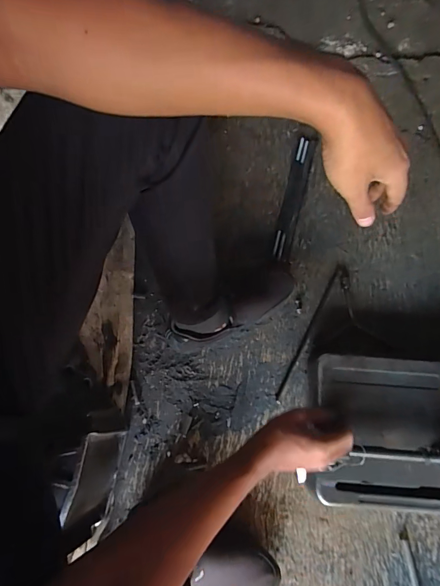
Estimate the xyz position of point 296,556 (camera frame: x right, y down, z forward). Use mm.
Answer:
(133, 460, 600)

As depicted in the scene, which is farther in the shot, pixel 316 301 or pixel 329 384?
pixel 316 301

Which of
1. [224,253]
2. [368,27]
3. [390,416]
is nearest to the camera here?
[390,416]

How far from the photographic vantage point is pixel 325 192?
808mm

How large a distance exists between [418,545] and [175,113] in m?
0.76

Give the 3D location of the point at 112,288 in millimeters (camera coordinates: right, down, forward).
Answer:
(-218, -7, 731)

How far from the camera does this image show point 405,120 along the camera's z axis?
0.86m

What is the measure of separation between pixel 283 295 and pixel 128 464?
428 millimetres

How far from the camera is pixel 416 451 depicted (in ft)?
1.82

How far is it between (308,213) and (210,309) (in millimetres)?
340

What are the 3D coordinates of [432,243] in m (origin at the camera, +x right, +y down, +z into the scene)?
(0.442, -0.100, 0.776)

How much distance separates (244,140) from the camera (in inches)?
33.42

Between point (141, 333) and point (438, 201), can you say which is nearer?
point (141, 333)

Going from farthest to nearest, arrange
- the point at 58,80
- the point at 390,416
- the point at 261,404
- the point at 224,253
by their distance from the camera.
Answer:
the point at 224,253
the point at 261,404
the point at 390,416
the point at 58,80

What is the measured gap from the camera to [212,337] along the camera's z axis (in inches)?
25.83

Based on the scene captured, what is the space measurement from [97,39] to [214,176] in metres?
0.60

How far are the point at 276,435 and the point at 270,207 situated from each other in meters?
0.51

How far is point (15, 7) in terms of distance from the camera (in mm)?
216

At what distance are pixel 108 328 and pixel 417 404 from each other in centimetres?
58.5

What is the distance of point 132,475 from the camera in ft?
2.09

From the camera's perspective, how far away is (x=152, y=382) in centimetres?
69.2

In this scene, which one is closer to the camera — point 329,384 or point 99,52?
point 99,52

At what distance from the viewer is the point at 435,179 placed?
0.82m
